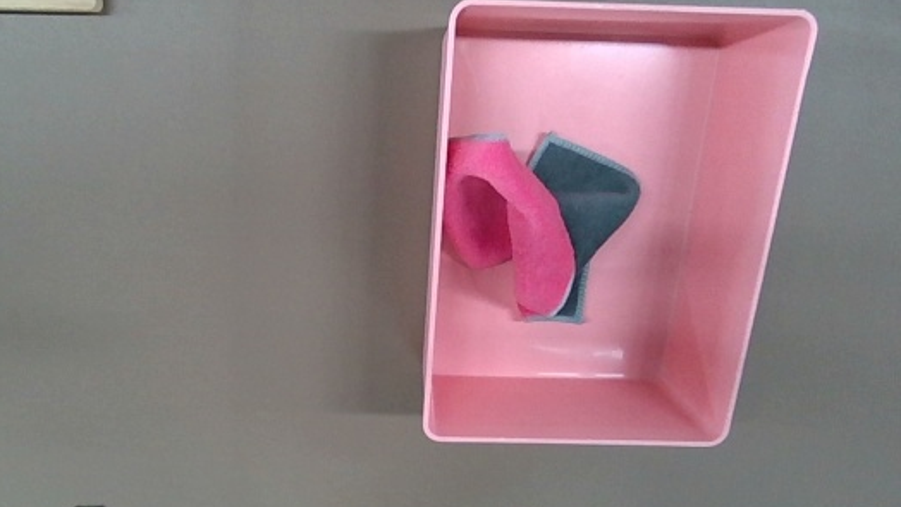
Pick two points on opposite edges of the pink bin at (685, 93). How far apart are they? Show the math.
Physical size ~ 24.1 cm
Opposite edges: (434, 214), (771, 235)
Size in the image = sqrt((771 - 434)**2 + (235 - 214)**2) = 338 px
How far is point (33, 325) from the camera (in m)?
0.597
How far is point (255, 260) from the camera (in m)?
0.579
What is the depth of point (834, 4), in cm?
51.7
